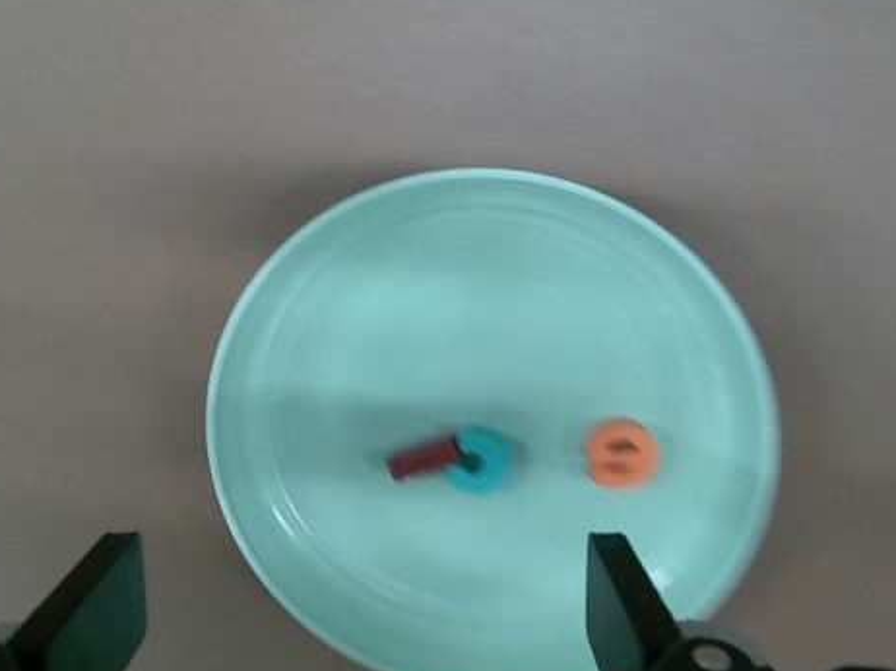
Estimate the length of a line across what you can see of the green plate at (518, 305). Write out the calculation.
Physical span ≈ 19.3 cm
Opposite edges: (257, 572), (722, 288)
Span in the image = √((722 − 257)² + (572 − 288)²) = 545 px
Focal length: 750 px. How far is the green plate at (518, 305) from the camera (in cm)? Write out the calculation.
Distance = focal length × physical span / span in the image = 750 × 19.3 / 545 = 26.6 cm
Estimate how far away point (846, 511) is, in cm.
27.4
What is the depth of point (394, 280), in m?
0.271
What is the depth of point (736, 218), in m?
0.258
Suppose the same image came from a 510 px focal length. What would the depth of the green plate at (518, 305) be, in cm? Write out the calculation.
Distance = focal length × physical span / span in the image = 510 × 19.3 / 545 = 18.1 cm
